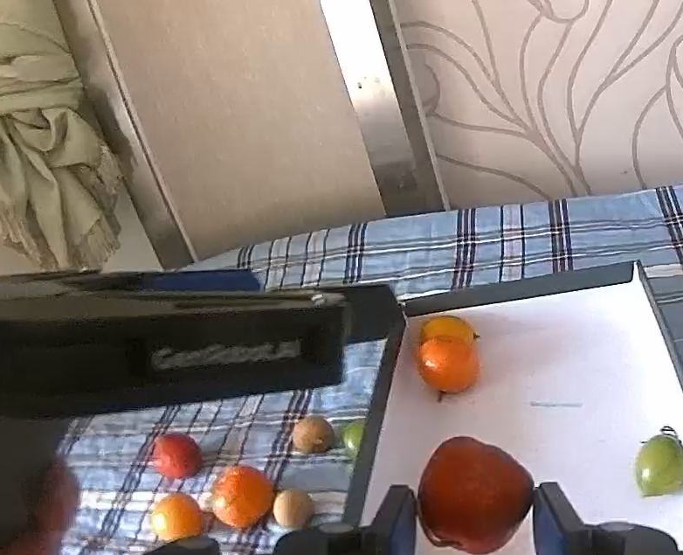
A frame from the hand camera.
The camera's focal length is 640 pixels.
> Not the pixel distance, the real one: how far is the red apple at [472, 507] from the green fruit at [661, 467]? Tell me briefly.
Approximately 19.4 cm.
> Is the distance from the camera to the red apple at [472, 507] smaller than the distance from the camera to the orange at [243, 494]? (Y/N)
Y.
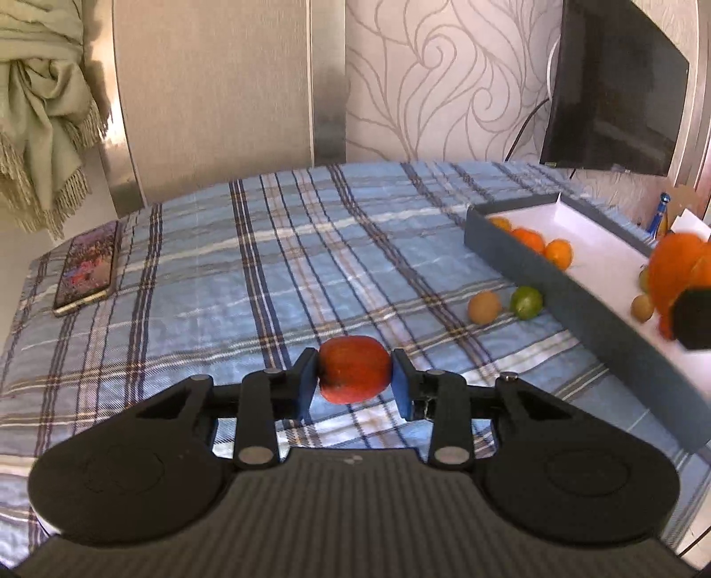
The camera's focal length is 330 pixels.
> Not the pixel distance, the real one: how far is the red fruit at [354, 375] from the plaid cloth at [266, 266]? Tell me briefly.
Approximately 18.5 cm.
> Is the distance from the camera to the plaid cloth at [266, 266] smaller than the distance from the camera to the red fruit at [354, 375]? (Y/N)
N.
